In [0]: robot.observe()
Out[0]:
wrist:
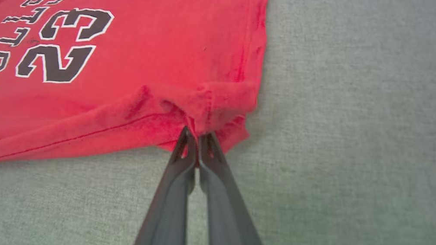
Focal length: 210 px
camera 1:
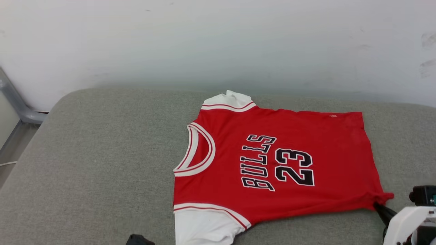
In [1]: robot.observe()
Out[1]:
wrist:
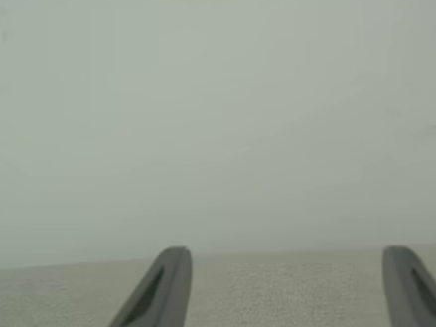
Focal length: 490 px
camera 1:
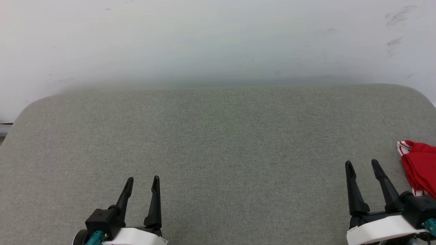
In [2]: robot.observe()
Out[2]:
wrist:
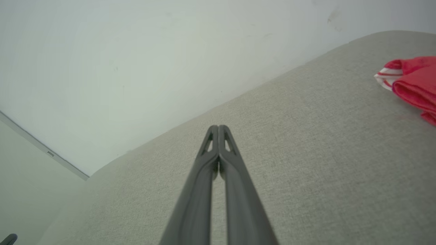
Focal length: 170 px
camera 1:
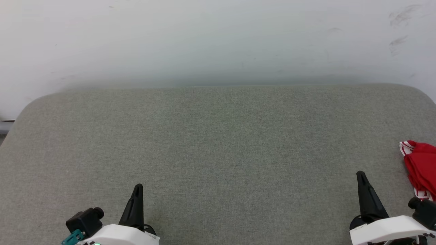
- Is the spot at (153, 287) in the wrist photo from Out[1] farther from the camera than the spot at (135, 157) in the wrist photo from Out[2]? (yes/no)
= no
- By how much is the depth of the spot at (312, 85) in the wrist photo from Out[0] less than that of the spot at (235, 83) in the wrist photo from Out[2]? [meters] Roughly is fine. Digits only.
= 0.49
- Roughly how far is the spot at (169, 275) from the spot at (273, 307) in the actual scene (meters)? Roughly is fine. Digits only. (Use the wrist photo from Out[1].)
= 0.30
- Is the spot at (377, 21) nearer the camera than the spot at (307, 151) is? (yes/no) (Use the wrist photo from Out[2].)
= no
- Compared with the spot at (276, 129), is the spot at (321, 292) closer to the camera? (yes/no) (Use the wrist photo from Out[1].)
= yes
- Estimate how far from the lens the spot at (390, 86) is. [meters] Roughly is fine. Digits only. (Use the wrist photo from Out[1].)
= 0.60
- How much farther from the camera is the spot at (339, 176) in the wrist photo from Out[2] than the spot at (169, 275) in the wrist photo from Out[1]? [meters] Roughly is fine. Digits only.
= 0.07
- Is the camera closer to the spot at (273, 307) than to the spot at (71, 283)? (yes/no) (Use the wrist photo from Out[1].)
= yes
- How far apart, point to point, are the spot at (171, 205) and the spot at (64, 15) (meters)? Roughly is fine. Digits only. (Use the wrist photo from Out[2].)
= 0.74
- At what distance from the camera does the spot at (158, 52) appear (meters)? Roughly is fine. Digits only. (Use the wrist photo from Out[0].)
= 0.17
